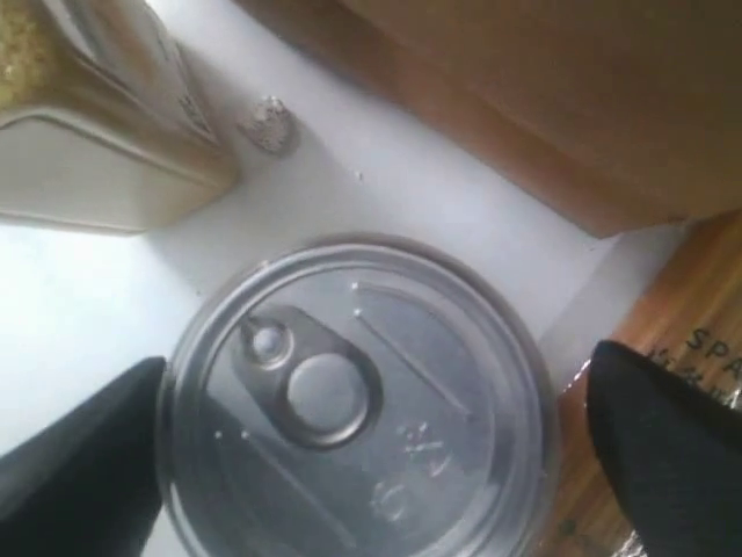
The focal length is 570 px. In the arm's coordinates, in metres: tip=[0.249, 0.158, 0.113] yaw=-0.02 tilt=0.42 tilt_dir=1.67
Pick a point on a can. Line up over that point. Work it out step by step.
Can: at (349, 395)
Spot straight below the gripper: (366, 403)
Offset right in the image ~ -0.003 m
Offset up in the image ~ 0.005 m
Image right, in the arm's axes = (cos(yaw), sin(yaw)) = (cos(-0.02), sin(-0.02)) = (1.000, -0.020)
Image up, in the arm's axes = (-sin(yaw), cos(yaw)) = (0.020, 1.000)
Move = offset right * image right + offset up * image up = -0.003 * (1.000, -0.020) + 0.005 * (0.020, 1.000) = (-0.003, 0.005) m
Target = tip + move = (0.249, 0.158) + (-0.003, 0.005) = (0.246, 0.163) m
Distance to move = sqrt((-0.003)**2 + 0.005**2) = 0.006 m
Lined up to begin with (within 0.02 m)? 0.006 < 0.02, so yes
